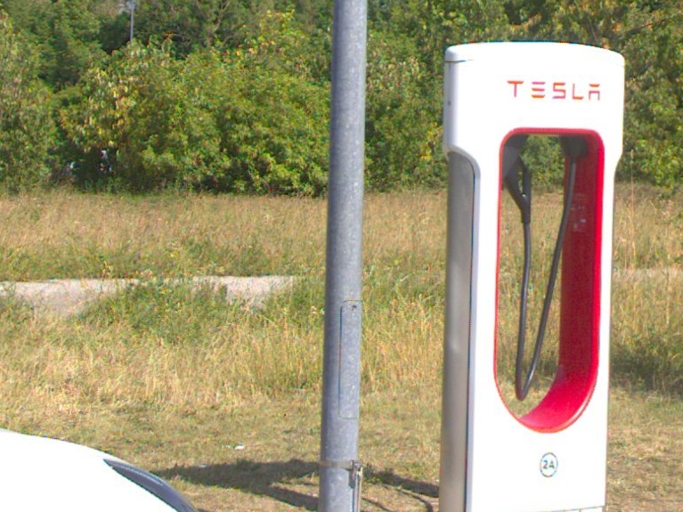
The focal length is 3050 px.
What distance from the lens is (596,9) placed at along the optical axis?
41292 millimetres

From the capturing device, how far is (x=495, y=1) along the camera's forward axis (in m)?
41.8

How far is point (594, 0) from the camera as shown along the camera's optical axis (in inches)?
1678

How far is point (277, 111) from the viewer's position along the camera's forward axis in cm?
3703

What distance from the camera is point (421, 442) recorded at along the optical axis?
13139mm

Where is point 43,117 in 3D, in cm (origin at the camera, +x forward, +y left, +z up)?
(3569, 350, 160)

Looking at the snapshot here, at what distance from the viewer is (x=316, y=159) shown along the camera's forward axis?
36.9 m

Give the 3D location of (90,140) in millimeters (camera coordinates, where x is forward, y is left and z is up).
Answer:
(40492, 3338, 1533)

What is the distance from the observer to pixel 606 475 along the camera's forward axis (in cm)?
1089

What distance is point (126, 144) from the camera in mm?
37032

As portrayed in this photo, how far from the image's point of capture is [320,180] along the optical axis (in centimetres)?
3703
